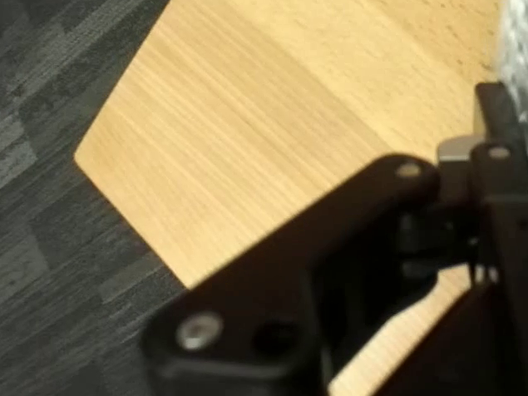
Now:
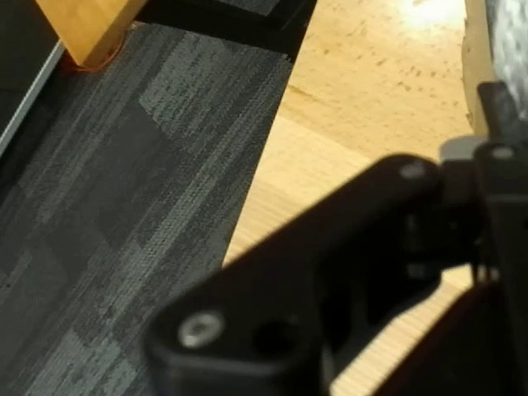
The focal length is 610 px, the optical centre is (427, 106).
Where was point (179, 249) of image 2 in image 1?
[105, 46]
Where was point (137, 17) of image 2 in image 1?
out of view
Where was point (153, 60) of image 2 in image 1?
out of view
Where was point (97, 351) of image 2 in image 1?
out of view
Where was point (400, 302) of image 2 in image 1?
on the gripper
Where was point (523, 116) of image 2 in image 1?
moved
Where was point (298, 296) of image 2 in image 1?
on the gripper
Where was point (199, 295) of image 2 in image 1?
on the gripper
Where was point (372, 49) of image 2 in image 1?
out of view
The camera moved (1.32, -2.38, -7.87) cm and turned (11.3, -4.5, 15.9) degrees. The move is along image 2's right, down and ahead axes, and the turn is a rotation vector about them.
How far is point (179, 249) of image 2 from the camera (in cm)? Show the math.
Same point in image 1: (105, 46)
Lens distortion: small
With the camera's turn undone = (105, 46) rotated by (-11.3, 4.5, -15.9) degrees = (172, 247)
Parallax in x = 172 - 179 = -7 px, too small to triangulate
Estimated depth ≈ 165.8 cm
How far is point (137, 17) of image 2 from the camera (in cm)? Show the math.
Same point in image 1: out of view, so can't triangulate
Estimated depth ≈ 73.0 cm
